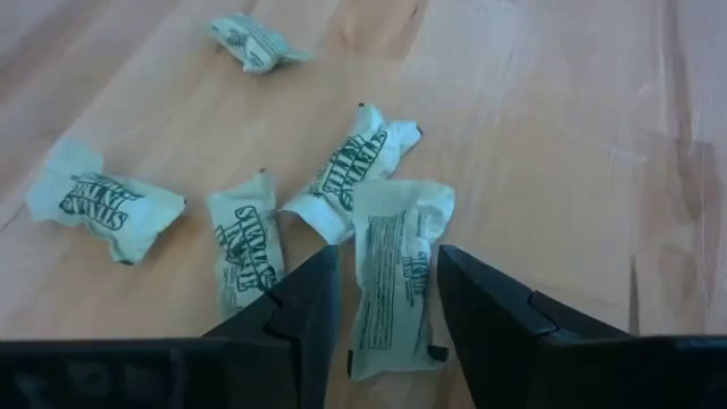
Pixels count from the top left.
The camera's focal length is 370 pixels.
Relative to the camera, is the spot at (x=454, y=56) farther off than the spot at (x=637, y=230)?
Yes.
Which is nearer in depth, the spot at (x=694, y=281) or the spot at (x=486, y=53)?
spot at (x=694, y=281)
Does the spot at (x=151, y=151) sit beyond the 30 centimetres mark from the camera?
No.
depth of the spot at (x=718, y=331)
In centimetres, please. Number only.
9.3
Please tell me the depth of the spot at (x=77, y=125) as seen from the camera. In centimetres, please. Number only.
15.9
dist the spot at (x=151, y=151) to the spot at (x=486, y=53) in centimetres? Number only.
14.1
